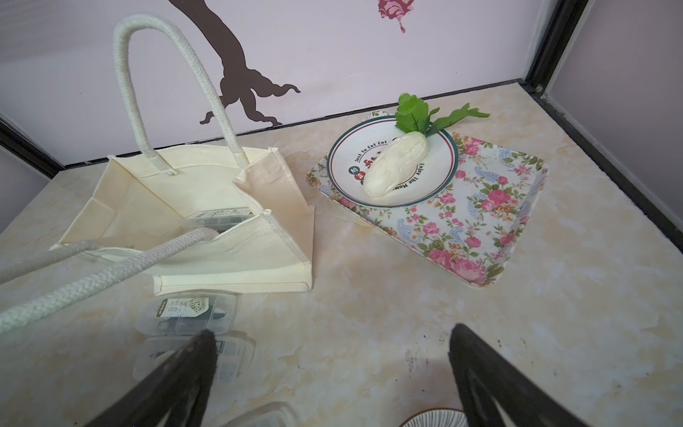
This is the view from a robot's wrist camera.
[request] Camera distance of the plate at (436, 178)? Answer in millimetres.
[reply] 345
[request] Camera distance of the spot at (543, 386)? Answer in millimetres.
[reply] 215
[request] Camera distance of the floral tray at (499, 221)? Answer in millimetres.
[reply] 309
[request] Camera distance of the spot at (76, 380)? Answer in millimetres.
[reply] 297
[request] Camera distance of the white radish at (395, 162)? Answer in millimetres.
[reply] 335
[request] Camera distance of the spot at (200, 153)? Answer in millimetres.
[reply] 290
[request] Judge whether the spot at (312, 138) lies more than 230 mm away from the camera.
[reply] Yes
